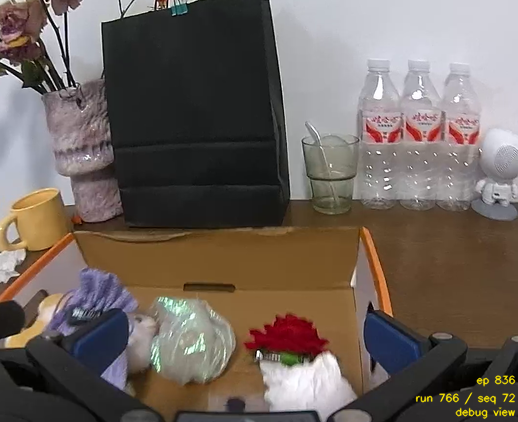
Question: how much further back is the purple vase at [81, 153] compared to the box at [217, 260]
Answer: ~16.1 cm.

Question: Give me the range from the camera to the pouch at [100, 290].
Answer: ~25.2 cm.

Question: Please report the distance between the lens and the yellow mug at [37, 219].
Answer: ~49.9 cm.

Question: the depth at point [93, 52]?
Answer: ~57.9 cm.

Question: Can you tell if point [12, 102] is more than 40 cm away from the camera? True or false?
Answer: True.

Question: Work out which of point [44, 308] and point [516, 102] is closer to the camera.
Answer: Point [44, 308].

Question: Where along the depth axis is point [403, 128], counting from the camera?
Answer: ~49.1 cm.

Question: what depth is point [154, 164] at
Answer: ~51.9 cm.

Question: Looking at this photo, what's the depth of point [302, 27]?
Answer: ~50.6 cm.

